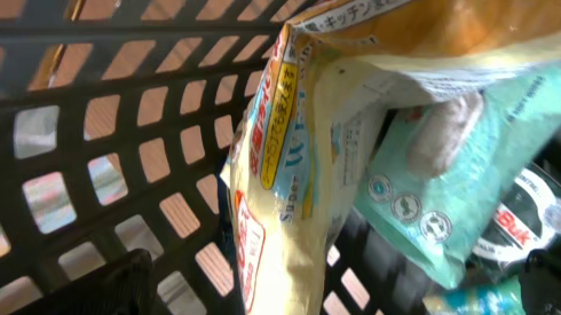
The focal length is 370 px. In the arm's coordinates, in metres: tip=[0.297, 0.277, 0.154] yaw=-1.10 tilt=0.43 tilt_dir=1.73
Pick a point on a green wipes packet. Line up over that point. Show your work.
Green wipes packet: at (460, 144)
Where the gripper would land: (408, 159)
Offset right in the image ≈ 0.022 m
Offset up in the image ≈ 0.010 m
Image right, in the arm's axes = (cos(yaw), sin(yaw)) = (cos(-1.10), sin(-1.10)) = (0.454, -0.891)
Image up, in the arm's axes = (-sin(yaw), cos(yaw)) = (0.891, 0.454)
Move = offset right × image right + offset up × image up = 0.022 × (0.454, -0.891) + 0.010 × (0.891, 0.454) = (0.019, -0.015) m
New position = tip + move = (0.297, 0.277) + (0.019, -0.015) = (0.316, 0.262) m
Distance to move = √(0.019² + (-0.015)²) = 0.024 m
Lined up to begin with (within 0.02 m)? 0.024 ≥ 0.02, so no
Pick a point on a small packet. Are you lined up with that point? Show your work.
Small packet: at (542, 213)
Where the gripper would land: (408, 159)
Offset right in the image ≈ 0.062 m
Offset up in the image ≈ -0.027 m
Image right, in the arm's axes = (cos(yaw), sin(yaw)) = (cos(-1.10), sin(-1.10)) = (0.454, -0.891)
Image up, in the arm's axes = (-sin(yaw), cos(yaw)) = (0.891, 0.454)
Move = offset right × image right + offset up × image up = 0.062 × (0.454, -0.891) + (-0.027) × (0.891, 0.454) = (0.004, -0.068) m
New position = tip + move = (0.297, 0.277) + (0.004, -0.068) = (0.301, 0.209) m
Distance to move = √(0.004² + (-0.068)²) = 0.068 m
Lined up (within 0.02 m)? 0.068 ≥ 0.02, so no
